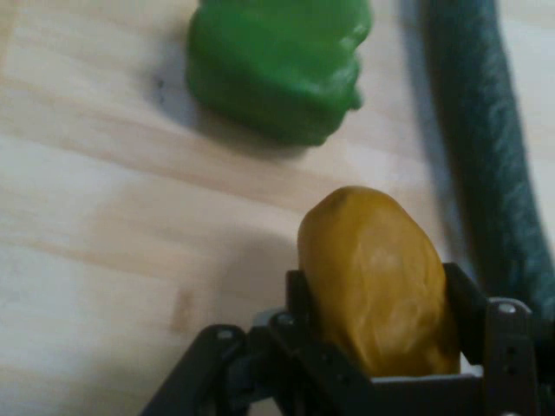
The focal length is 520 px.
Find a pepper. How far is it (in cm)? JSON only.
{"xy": [277, 65], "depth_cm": 22.7}
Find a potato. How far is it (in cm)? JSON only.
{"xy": [377, 276], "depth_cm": 15.5}
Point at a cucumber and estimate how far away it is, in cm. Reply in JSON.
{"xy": [494, 157], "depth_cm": 26.2}
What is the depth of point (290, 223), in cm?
25.8
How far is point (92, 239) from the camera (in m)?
0.23
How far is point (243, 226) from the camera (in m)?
0.25
